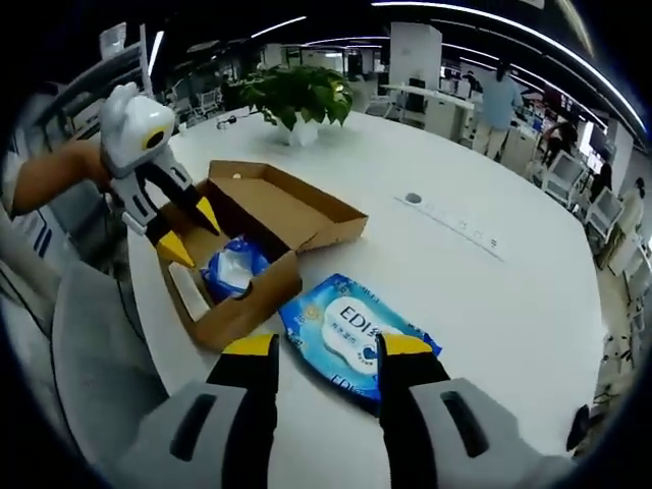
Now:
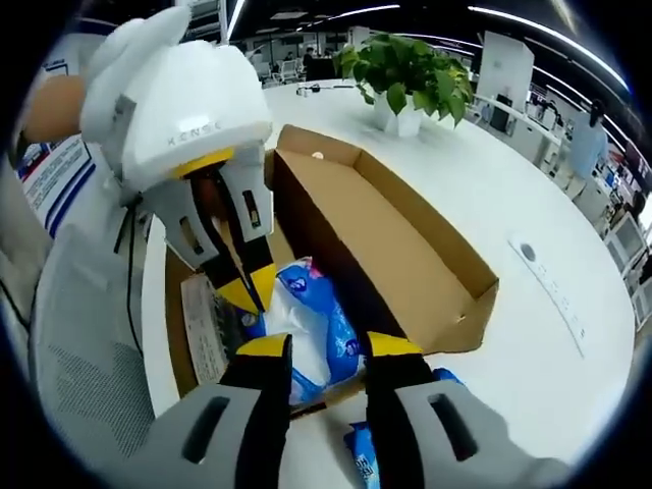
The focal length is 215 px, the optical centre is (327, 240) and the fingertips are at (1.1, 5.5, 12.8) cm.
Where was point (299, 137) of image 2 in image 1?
[221, 166]
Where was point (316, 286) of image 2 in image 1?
[247, 247]
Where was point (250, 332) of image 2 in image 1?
[209, 282]
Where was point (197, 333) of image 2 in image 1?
[186, 291]
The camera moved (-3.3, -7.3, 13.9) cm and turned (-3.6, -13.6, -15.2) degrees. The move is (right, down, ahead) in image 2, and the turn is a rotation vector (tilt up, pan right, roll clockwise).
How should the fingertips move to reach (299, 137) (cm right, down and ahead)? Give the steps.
In image 1: (221, 166)
Lens distortion: too large to triangulate
Depth by eye ≈ 28.5 cm
Right of the camera ≈ -4.1 cm
Down from the camera ≈ -15.1 cm
From the fingertips = (right, down, depth) - fingertips = (-4.1, -15.1, 28.5) - (1.1, 5.5, 12.8) = (-5.2, -20.6, 15.7) cm
Between the fingers? no
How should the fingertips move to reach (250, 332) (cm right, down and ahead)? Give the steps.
In image 1: (209, 282)
Lens distortion: too large to triangulate
Depth by eye ≈ 15.9 cm
Right of the camera ≈ -6.4 cm
Down from the camera ≈ 7.6 cm
From the fingertips = (right, down, depth) - fingertips = (-6.4, 7.6, 15.9) - (1.1, 5.5, 12.8) = (-7.5, 2.1, 3.1) cm
Between the fingers? no
